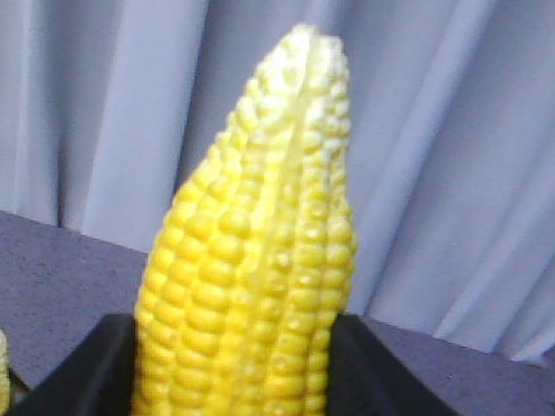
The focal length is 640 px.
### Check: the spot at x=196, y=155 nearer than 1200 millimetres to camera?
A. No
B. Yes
B. Yes

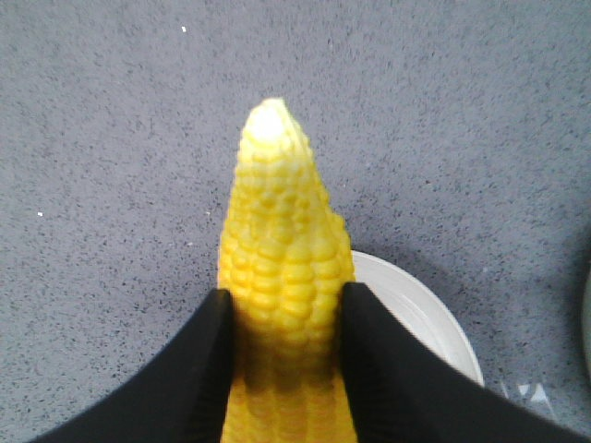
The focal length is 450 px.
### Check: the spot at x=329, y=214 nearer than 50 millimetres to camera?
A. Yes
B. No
B. No

